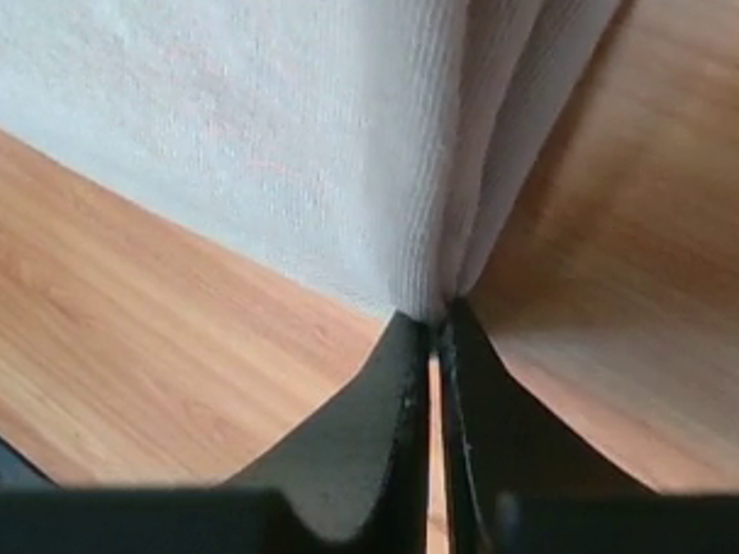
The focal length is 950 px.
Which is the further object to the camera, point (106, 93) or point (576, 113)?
point (106, 93)

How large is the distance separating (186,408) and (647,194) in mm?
176

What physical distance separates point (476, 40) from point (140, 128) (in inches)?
3.30

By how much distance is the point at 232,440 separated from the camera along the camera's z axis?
0.826 ft

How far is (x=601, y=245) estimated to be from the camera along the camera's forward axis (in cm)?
11.9

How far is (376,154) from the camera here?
0.13 m

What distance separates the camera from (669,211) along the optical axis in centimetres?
10.8

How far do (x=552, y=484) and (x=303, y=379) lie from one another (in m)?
0.12

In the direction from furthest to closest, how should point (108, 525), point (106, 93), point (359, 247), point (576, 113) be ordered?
point (106, 93)
point (359, 247)
point (576, 113)
point (108, 525)

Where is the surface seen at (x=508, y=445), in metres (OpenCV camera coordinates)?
(0.013, 0.016, 0.090)

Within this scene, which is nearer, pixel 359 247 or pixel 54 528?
pixel 54 528

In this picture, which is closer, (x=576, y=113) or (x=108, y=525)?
(x=108, y=525)

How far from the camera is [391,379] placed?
111 mm

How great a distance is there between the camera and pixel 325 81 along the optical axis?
12.7 centimetres

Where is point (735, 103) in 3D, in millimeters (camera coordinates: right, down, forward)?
(38, -18, 93)

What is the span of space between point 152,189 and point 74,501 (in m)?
0.15

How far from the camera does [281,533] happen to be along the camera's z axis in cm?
3.6

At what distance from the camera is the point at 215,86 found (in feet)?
0.48

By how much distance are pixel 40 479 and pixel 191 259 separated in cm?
27.9

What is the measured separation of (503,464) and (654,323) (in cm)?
4.5

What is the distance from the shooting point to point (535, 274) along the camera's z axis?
0.13m

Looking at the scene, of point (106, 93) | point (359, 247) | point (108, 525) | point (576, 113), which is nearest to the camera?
point (108, 525)

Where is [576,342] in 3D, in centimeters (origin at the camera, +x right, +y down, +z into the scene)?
(3.0, 0.9, 13.5)
